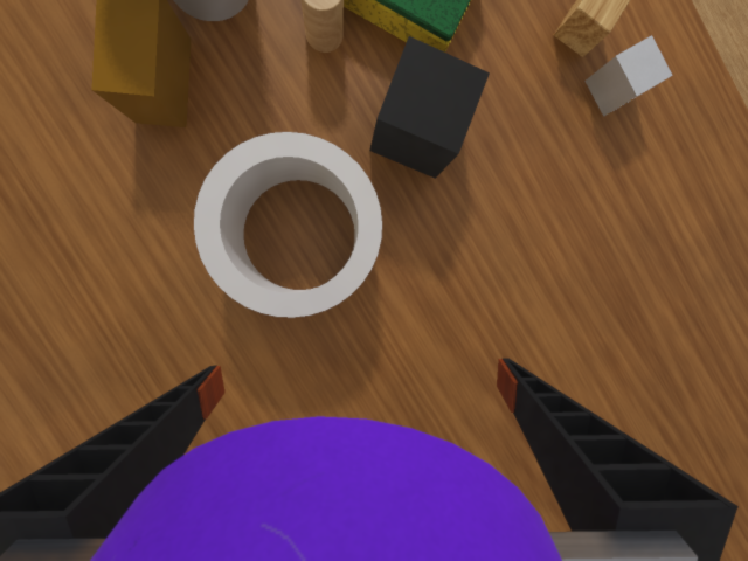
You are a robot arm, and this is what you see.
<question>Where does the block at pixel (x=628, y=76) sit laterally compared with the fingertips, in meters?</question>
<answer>Measured left/right from the fingertips, the block at pixel (x=628, y=76) sits 0.173 m right.</answer>
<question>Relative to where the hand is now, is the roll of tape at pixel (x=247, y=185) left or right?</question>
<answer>Relative to the gripper, the roll of tape at pixel (x=247, y=185) is on the left.</answer>
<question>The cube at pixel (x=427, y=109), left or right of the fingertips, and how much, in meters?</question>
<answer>The TCP must translate sideways to align with the cube at pixel (x=427, y=109), by 0.035 m right.</answer>
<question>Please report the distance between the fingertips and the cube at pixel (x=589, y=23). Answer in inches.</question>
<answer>The straight-line distance between the gripper tips and the cube at pixel (x=589, y=23) is 10.9 in.</answer>
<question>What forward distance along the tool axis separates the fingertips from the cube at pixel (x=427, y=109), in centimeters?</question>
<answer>The remaining forward travel before the fingers are even with the cube at pixel (x=427, y=109) is 10.2 cm.</answer>
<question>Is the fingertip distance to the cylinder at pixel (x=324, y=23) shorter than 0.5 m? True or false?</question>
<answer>True</answer>
